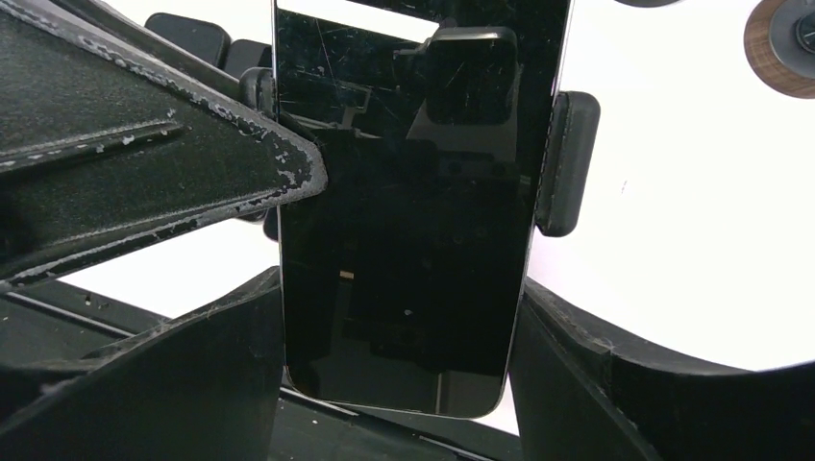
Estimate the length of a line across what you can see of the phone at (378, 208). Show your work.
True span ~ 6.8 cm
Edges: (280, 208), (533, 208)
Span in pixels = 533 - 280 = 253 px
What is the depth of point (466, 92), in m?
0.098
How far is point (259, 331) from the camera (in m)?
0.107
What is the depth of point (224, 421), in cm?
8.7
